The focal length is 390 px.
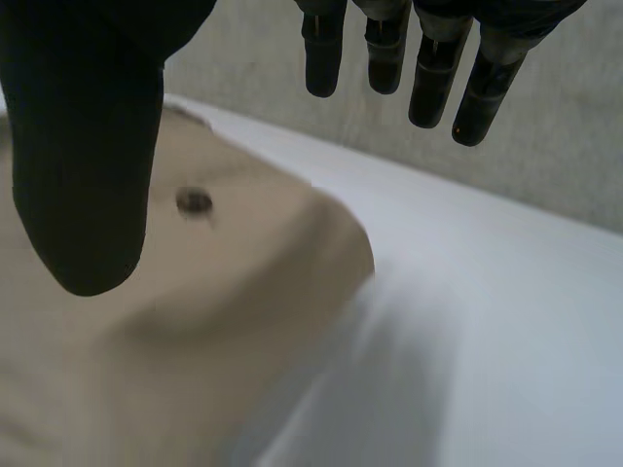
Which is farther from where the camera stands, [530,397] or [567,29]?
[567,29]

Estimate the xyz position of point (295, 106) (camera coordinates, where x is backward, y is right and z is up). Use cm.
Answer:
(-74.1, -2.4, 23.9)

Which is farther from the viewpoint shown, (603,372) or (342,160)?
(342,160)

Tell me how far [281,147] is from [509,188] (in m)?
0.36

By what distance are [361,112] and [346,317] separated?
1.554 feet

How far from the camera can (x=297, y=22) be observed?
69.6cm

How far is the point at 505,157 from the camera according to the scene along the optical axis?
1.874ft

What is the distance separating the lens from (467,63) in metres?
0.56

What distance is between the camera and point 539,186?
55.7cm

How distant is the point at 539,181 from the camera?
1.823 feet

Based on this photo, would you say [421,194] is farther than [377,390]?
Yes

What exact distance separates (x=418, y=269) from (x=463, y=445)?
0.635 ft

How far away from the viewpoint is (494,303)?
37.8 cm

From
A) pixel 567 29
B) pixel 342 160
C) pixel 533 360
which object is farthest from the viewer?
pixel 342 160

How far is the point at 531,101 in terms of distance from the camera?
538 mm

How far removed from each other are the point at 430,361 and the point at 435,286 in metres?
0.11

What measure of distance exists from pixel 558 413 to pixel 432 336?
0.10 metres

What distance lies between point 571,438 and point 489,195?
402 mm

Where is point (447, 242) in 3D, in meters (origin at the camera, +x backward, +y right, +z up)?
(-0.469, 0.170, -0.015)

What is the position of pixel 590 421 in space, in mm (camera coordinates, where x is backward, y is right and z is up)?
(-281, 209, -142)

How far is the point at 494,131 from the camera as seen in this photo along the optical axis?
1.872 ft

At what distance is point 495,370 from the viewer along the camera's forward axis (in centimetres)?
29.3

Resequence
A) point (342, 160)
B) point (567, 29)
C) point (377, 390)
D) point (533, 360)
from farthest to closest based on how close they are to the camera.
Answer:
point (342, 160), point (567, 29), point (533, 360), point (377, 390)
